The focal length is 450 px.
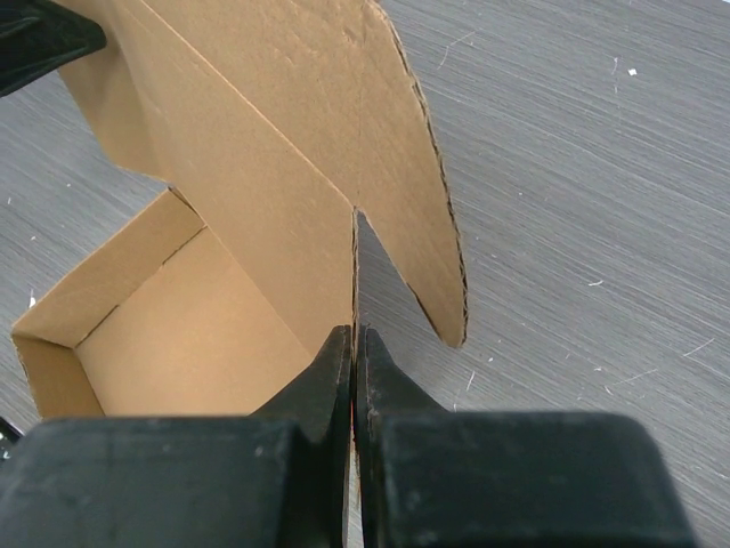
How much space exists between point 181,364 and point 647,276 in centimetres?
41.2

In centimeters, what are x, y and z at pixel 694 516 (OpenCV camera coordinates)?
(25.5, 18.0, 33.8)

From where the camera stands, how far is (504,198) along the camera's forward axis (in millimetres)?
409

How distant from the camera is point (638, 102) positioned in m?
0.413

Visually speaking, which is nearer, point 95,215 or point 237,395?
point 237,395

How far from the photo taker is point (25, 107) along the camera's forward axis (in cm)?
49.9

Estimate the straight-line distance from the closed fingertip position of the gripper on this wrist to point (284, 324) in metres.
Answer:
0.254

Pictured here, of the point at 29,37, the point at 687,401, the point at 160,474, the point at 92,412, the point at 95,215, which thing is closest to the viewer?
the point at 160,474

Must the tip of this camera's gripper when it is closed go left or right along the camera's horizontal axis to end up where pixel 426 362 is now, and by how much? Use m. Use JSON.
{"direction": "right", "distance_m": 0.060}

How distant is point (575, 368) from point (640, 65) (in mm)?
294

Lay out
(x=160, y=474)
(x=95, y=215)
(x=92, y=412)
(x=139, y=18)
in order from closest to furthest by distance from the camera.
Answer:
(x=160, y=474), (x=139, y=18), (x=92, y=412), (x=95, y=215)

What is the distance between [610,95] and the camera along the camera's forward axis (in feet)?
1.370

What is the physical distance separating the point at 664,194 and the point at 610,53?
15.0 centimetres

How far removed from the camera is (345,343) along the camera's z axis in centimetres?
12.5

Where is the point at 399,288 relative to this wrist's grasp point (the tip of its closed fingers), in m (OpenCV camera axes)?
(0.039, -0.010, 0.253)

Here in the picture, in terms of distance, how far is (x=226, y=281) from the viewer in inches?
16.38

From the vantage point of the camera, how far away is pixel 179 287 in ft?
1.380

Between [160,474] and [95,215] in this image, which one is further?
[95,215]

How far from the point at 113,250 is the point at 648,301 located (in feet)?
1.507

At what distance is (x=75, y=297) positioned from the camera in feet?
1.276

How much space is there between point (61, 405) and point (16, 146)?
0.310 meters

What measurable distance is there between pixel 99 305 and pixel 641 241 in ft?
1.601

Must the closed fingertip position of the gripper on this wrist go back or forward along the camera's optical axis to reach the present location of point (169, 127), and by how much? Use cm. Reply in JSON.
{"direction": "forward", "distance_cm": 12.1}

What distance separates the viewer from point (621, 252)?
38.6 cm

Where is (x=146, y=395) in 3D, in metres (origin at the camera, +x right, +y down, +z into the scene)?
(-0.189, 0.103, 0.395)

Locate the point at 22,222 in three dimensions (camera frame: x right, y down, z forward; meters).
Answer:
(-0.355, -0.060, 0.468)

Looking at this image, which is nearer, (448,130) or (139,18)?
(139,18)
